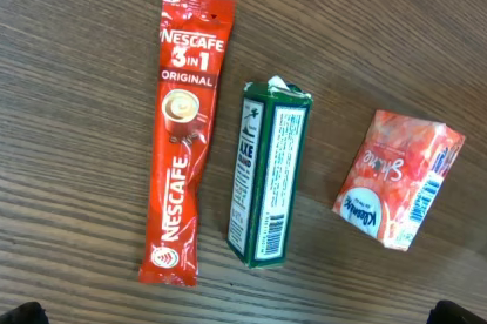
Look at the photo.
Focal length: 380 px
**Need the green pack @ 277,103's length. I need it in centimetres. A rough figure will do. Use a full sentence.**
Measured end to end, the green pack @ 277,103 is approximately 10 cm.

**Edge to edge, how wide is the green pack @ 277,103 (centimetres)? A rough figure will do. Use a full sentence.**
The green pack @ 277,103 is roughly 3 cm across.

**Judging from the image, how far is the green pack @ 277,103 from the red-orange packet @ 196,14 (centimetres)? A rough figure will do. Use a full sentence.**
The direct distance between the green pack @ 277,103 and the red-orange packet @ 196,14 works out to 6 cm.

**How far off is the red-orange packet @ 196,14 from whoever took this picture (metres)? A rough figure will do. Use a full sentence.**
The red-orange packet @ 196,14 appears at a camera distance of 0.18 m.

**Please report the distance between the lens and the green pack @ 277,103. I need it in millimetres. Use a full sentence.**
Looking through the camera, the green pack @ 277,103 is about 181 mm away.

